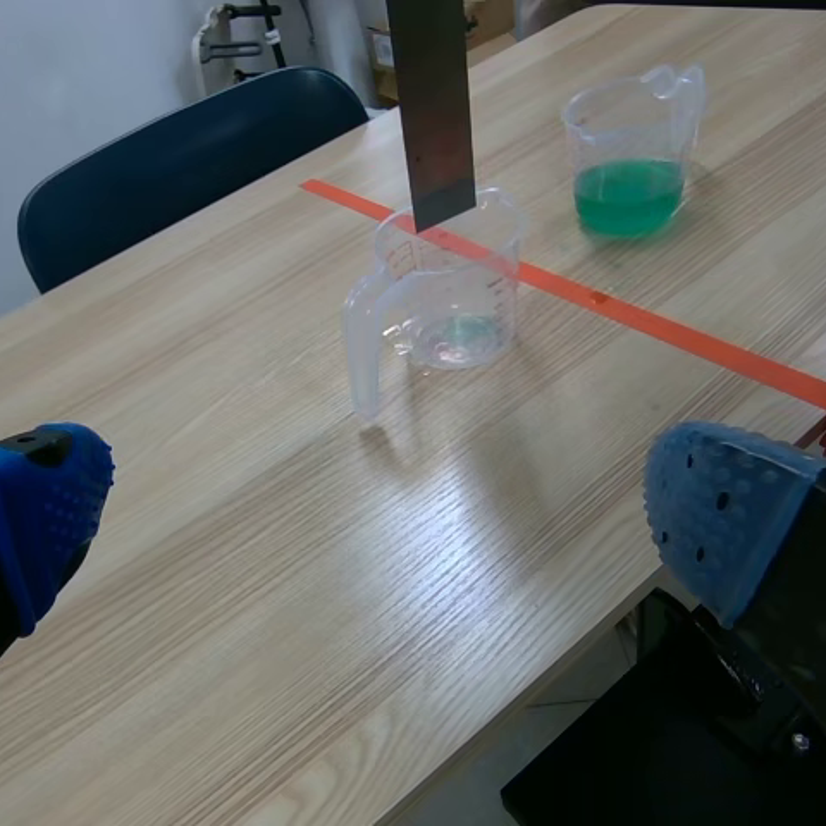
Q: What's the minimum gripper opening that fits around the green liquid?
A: 7.3 centimeters.
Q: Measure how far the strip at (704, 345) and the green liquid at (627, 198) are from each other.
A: 13.9 centimeters.
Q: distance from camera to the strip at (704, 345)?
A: 40.5 centimeters.
